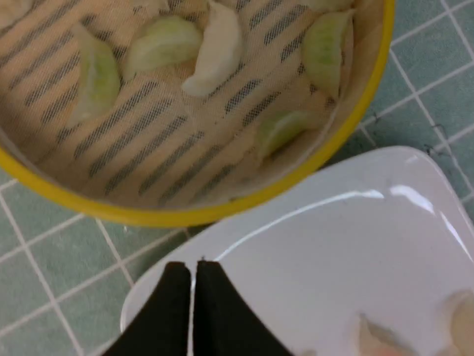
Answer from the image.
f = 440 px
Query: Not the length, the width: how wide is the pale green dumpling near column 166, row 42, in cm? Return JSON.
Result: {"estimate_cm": 2.5}
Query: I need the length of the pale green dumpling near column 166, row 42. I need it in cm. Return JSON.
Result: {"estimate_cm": 4.6}
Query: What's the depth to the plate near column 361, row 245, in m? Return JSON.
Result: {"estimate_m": 0.289}
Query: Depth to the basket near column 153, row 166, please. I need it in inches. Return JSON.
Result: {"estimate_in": 10.5}
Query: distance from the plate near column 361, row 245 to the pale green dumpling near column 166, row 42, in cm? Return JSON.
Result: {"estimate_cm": 17.6}
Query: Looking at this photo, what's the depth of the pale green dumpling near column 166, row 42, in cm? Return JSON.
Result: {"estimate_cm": 25.4}
